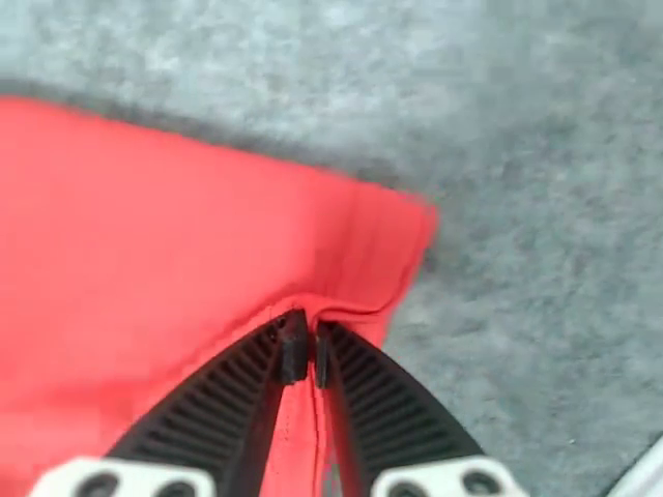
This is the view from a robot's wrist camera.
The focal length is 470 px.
Prompt: camera distance: the spot at (402, 415) less than the spot at (602, 146)?
Response: yes

Prompt: camera distance: the spot at (311, 331) less than the spot at (139, 438)?
Response: no

Prompt: camera distance: the spot at (578, 88) less than the spot at (469, 404)?
Response: yes

Prompt: How far from the camera would you say the spot at (581, 186) is? (Unit: centimetres)
Response: About 12.9 cm from the camera.

